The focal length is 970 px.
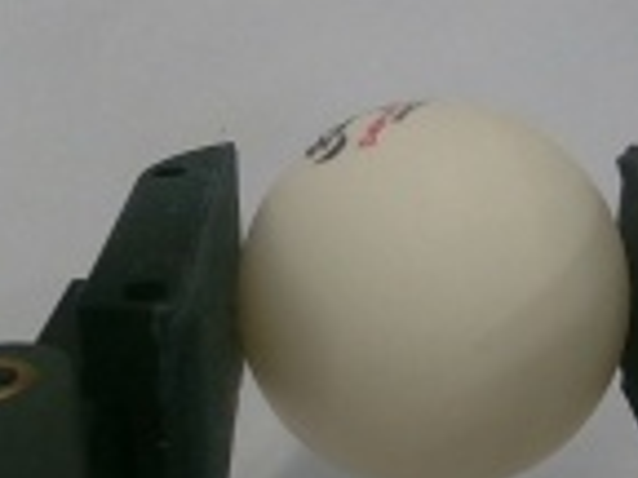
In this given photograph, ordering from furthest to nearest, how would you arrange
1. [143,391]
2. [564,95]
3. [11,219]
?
[564,95] → [11,219] → [143,391]

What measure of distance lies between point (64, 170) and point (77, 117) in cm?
1.1

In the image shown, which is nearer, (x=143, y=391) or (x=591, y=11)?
(x=143, y=391)

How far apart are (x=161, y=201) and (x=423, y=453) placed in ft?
0.122

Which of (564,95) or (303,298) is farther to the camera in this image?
(564,95)

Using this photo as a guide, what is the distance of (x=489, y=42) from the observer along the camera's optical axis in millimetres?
186

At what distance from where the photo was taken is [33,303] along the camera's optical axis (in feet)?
0.509

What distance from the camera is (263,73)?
179mm

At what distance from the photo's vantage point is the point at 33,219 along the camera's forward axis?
0.162m

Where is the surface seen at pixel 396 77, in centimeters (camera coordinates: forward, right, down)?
(18.1, 1.5, -3.0)

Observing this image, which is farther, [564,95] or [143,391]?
[564,95]

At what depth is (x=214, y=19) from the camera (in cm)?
18.4

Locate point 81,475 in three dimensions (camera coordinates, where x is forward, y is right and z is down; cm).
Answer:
(6.8, -1.7, 1.7)

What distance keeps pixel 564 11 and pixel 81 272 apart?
4.18 inches

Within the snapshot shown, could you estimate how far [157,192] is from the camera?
0.103 m

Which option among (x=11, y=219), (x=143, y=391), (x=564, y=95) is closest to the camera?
(x=143, y=391)

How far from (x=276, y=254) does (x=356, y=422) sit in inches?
0.77

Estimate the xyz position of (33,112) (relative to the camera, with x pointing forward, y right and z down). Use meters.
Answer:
(0.172, -0.049, -0.022)

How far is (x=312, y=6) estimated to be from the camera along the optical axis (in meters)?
0.187

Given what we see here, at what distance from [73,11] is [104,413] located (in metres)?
0.118

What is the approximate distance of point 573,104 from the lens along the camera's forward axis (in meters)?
0.181

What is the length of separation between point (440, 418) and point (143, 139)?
9.4 centimetres

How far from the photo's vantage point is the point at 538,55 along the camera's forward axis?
0.609ft
